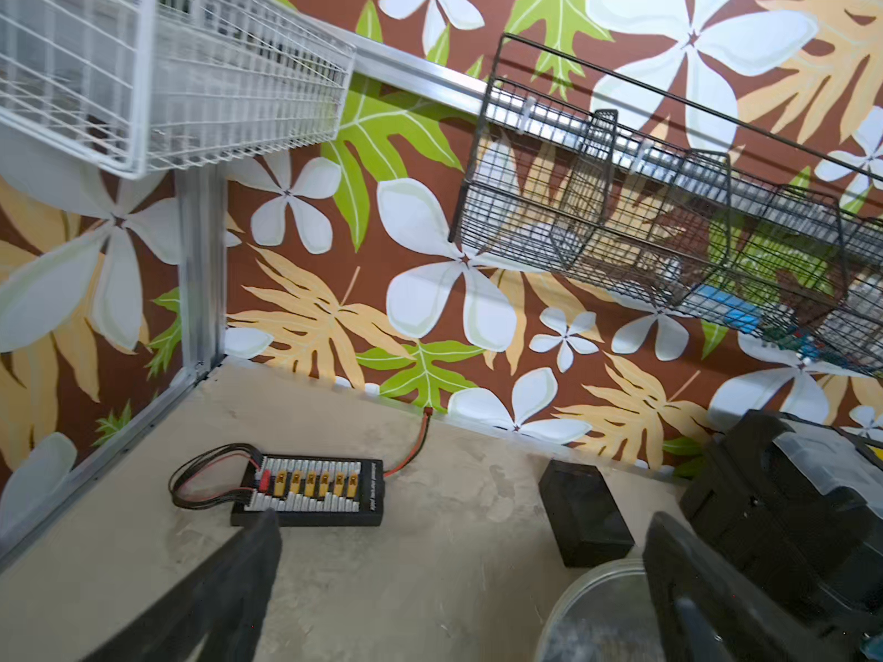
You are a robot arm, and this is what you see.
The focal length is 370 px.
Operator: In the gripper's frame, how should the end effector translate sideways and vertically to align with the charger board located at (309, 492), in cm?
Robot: left 15.9 centimetres and down 22.5 centimetres
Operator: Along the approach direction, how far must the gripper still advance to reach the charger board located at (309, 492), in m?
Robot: about 0.202 metres
